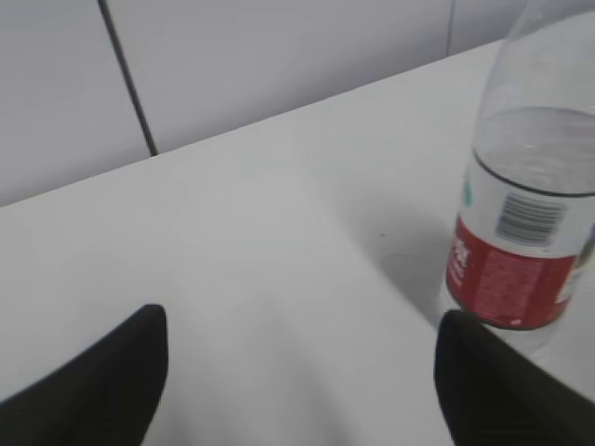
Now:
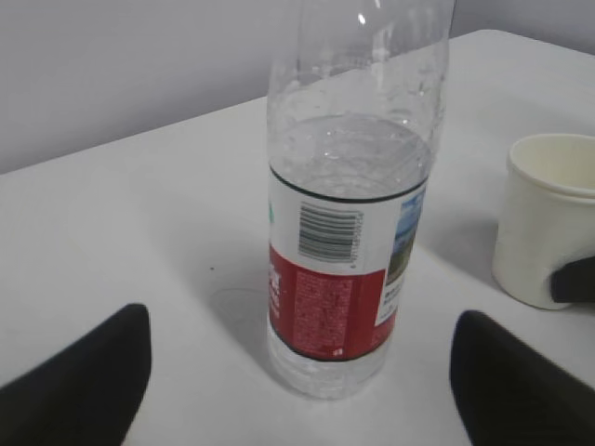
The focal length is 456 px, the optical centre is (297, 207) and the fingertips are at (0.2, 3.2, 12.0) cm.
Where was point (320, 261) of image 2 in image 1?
[515, 243]
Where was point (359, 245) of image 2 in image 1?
[556, 233]
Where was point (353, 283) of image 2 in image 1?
[543, 265]
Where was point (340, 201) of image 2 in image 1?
[547, 194]
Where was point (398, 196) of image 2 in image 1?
out of view
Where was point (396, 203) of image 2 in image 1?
out of view
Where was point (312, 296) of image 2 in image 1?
[500, 273]
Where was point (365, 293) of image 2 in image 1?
[552, 274]
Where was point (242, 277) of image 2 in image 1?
[411, 245]
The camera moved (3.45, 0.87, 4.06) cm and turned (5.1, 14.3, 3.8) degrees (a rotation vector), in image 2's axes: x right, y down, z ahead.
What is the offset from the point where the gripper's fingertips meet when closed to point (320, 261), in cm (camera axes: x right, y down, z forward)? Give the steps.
Match in image 1: (515, 243)
Lens distortion: small
Corrected for the turn = (515, 243) rotated by (-5.1, -14.3, -3.8) degrees = (392, 270)
Shift in x = 392 - 320 = 72 px
Pixels from centre = 392 - 297 = 95 px
Depth = (focal length * move right - pixels from centre * move ahead) / shift = (456 * 3.45 - 95 * 4.06) / 72 = (1573.2 - 385.7) / 72 = 1187.5 / 72 = 16.5 cm
Right of the camera = (x - centre x) * depth / focal length = (320 - 297) * 16.5 / 456 = 0.8 cm
Down from the camera = (y - centre y) * depth / focal length = (261 - 207) * 16.5 / 456 = 2.0 cm
Offset = (right, down, depth) - fingertips = (0.8, 2.0, 16.5) - (0.2, 3.2, 12.0) = (0.6, -1.2, 4.5) cm
Would closing now pinch that exact spot? no
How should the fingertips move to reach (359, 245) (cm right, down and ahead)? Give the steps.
Match in image 1: (556, 233)
Lens distortion: small
Corrected for the turn = (556, 233) rotated by (-5.1, -14.3, -3.8) degrees = (425, 257)
Shift in x = 425 - 359 = 66 px
Pixels from centre = 425 - 297 = 128 px
Depth = (focal length * move right - pixels from centre * move ahead) / shift = (456 * 3.45 - 128 * 4.06) / 66 = (1573.2 - 519.68) / 66 = 1053.52 / 66 = 16.0 cm
Right of the camera = (x - centre x) * depth / focal length = (359 - 297) * 16.0 / 456 = 2.2 cm
Down from the camera = (y - centre y) * depth / focal length = (245 - 207) * 16.0 / 456 = 1.3 cm
Offset = (right, down, depth) - fingertips = (2.2, 1.3, 16.0) - (0.2, 3.2, 12.0) = (2.0, -1.9, 4.0) cm
Would closing now pinch that exact spot? no
